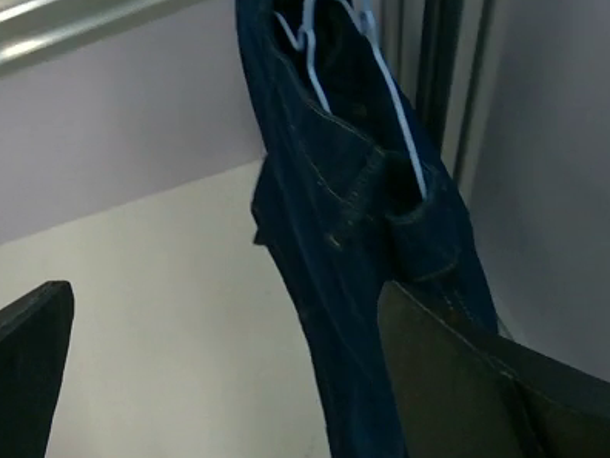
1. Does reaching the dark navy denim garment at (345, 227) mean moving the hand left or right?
right
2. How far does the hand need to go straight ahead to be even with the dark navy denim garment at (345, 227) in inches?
4.7
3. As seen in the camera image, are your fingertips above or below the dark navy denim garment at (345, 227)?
below
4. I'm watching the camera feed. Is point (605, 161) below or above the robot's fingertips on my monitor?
above
